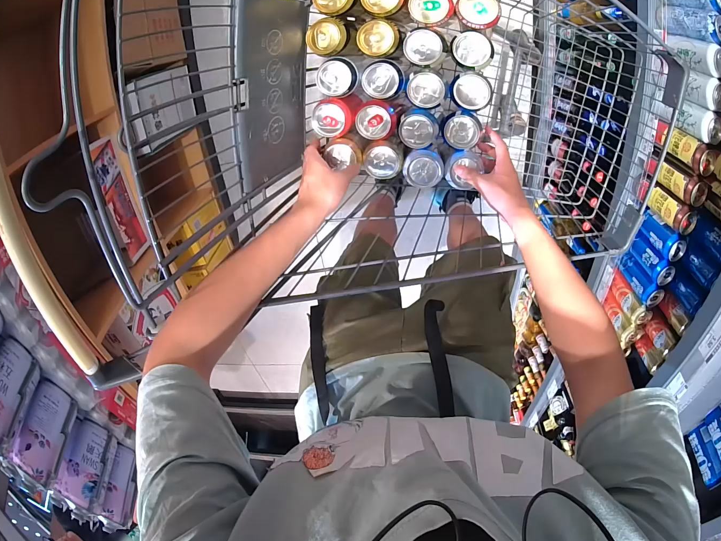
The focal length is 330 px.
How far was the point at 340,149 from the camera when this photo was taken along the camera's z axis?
53.3 centimetres

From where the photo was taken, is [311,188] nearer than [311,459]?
No

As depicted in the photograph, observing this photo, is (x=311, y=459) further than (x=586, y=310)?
No

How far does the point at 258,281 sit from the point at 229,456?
18.3 cm

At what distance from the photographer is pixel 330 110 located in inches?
17.60

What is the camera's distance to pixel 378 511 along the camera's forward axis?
0.517 feet

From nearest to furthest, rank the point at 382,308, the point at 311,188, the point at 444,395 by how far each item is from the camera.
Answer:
the point at 311,188, the point at 444,395, the point at 382,308

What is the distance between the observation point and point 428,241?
3.358 ft

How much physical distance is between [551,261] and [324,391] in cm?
39.1

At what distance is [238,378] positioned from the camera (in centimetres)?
200.2

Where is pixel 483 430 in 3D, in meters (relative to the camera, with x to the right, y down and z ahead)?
(0.108, 0.145, 0.258)

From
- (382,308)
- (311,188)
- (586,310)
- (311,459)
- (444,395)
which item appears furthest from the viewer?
(382,308)

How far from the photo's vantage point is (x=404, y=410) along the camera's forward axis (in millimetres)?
458

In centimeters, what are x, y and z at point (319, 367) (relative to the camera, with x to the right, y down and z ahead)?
(-7.1, 16.3, 53.7)

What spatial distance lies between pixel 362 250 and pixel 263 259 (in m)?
0.42

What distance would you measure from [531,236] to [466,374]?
24.6 cm

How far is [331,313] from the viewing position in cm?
61.6

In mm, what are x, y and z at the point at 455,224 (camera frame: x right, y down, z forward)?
(280, -139, 945)

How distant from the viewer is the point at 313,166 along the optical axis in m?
0.43

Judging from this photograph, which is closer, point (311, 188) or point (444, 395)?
point (311, 188)

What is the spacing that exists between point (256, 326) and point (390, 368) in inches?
57.51

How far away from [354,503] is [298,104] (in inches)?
18.93

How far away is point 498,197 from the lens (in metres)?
0.42
